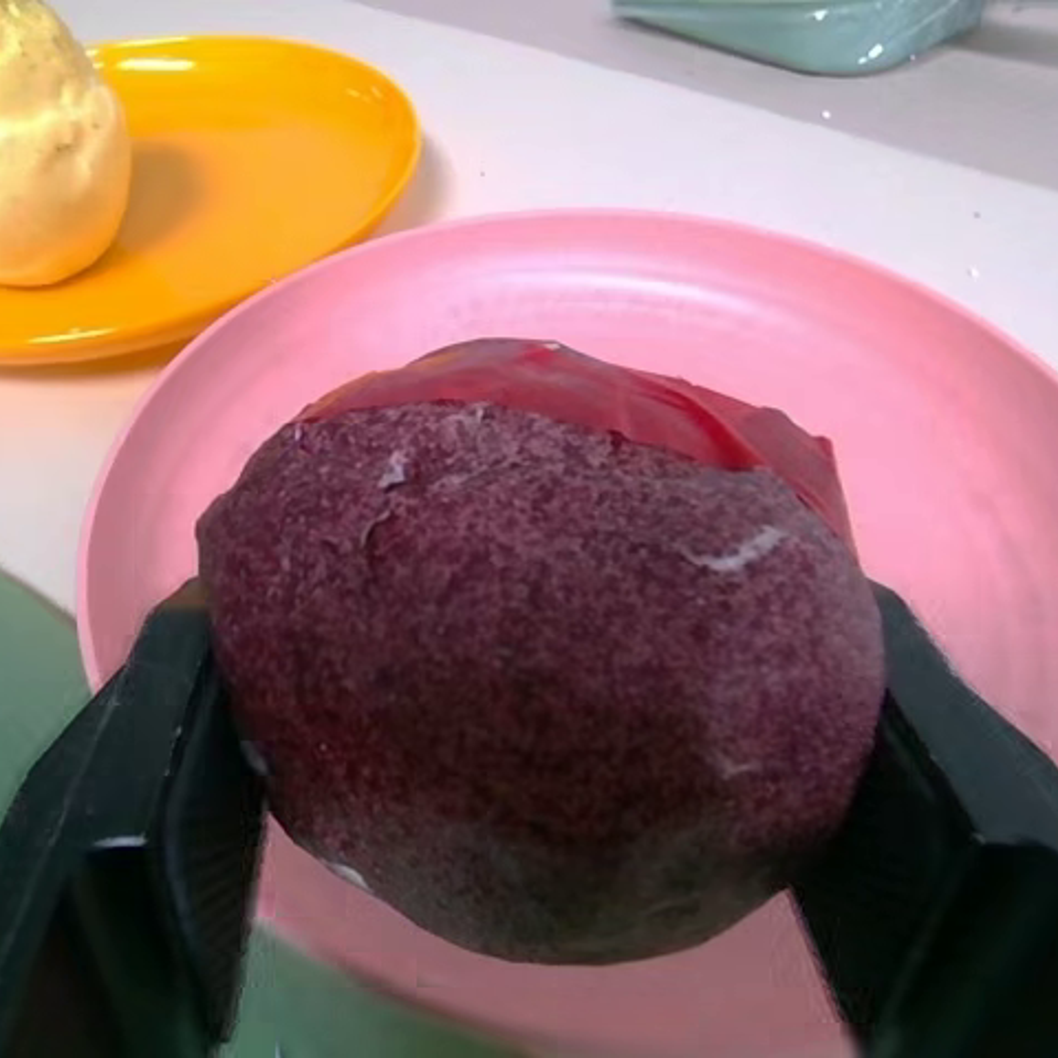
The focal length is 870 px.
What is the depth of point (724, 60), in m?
0.354
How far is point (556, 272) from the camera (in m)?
0.230
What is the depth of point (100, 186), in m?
0.242
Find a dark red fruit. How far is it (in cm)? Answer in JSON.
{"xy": [552, 666], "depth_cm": 5.8}
